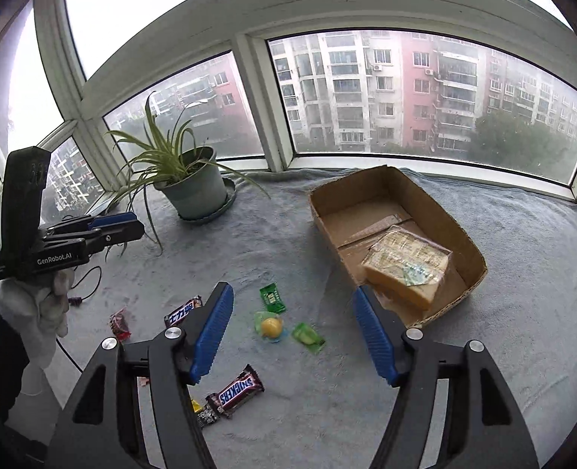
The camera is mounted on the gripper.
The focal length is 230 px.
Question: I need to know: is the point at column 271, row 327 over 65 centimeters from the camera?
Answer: No

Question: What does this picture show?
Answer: It shows a robot gripper with blue-tipped fingers over a grey surface with small packets, a cardboard box and a potted plant by the windows.

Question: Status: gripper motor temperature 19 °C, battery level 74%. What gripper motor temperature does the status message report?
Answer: The gripper motor temperature is 19 °C.

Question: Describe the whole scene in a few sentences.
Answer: A grey surface beside large windows holds an open cardboard box with a clear plastic-wrapped package inside, a potted plant with long leaves, and a scatter of small wrapped packets. Black gripper fingers with blue tips reach in from the bottom, and another dark robotic gripper is at the left. Apartment buildings are visible outside.

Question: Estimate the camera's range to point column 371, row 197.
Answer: The estimated depth of point column 371, row 197 from the camera is 40.7 centimeters.

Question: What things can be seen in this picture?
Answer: Potted plant, open cardboard box, small snack packets, robot gripper parts, windows, buildings

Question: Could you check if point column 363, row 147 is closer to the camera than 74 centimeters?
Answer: Yes

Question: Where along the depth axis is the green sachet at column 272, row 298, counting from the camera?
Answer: The distance between the lens and the green sachet at column 272, row 298 is 32.1 centimeters.

